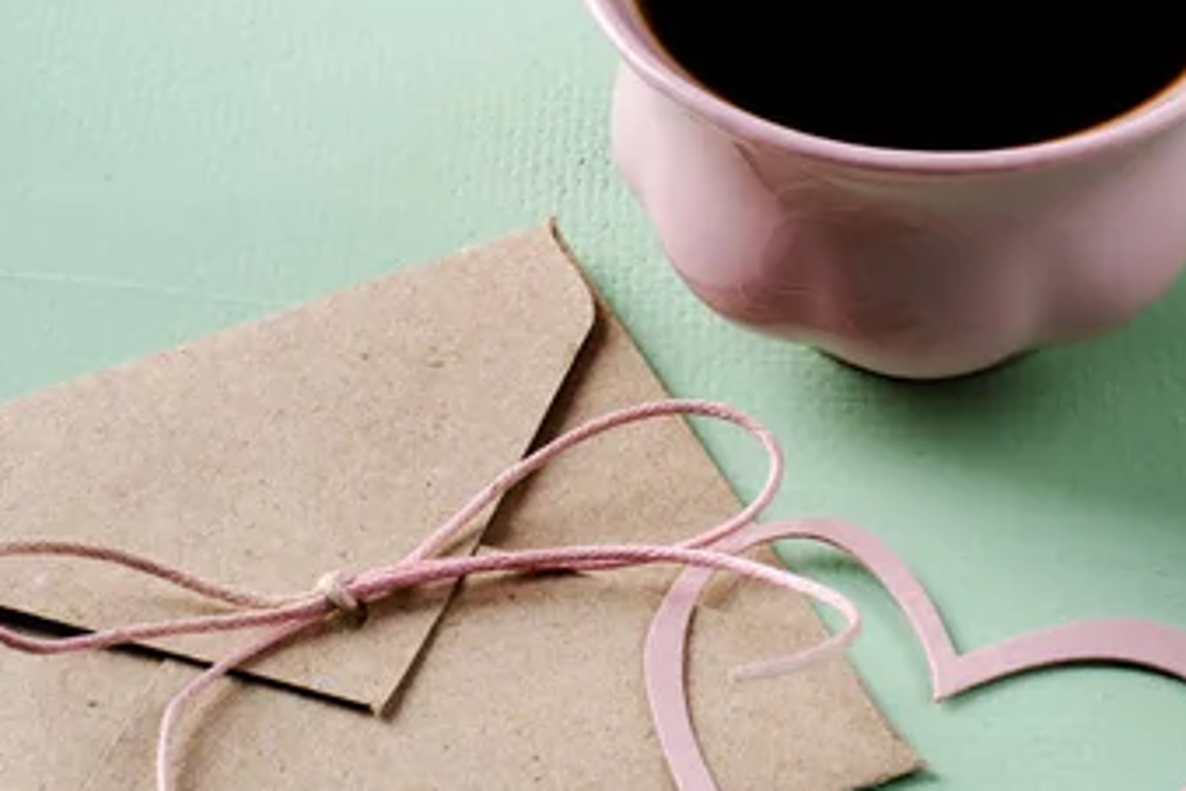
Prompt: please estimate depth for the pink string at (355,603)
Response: 58.3cm

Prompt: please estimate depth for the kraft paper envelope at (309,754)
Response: 57.4cm

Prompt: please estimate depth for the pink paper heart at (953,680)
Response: 57.7cm

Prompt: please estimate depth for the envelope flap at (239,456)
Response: 60.2cm

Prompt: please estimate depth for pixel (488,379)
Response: 60.8cm

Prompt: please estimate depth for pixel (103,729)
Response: 57.5cm

